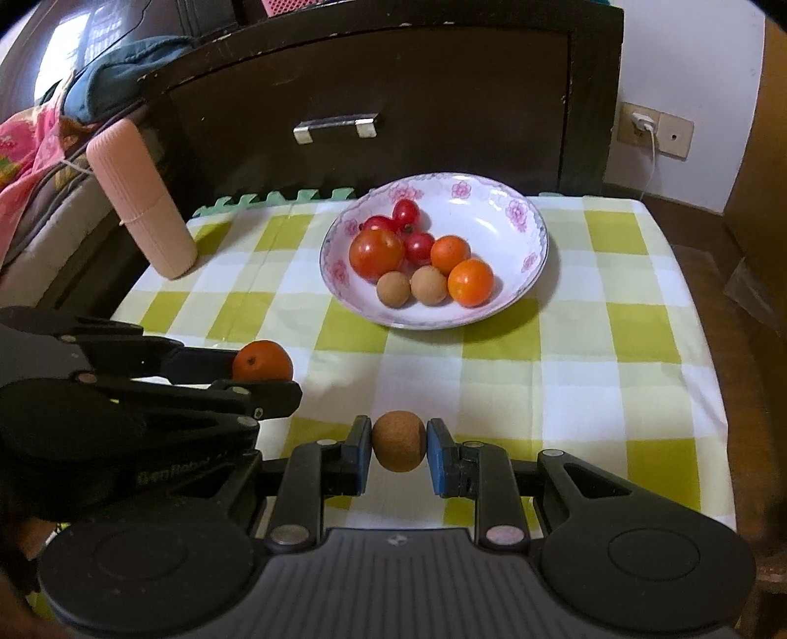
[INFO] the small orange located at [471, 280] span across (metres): 0.035
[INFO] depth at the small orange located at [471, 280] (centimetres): 25.0
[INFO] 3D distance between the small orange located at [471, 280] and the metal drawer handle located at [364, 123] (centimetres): 20.2
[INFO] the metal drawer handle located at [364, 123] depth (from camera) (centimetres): 31.5
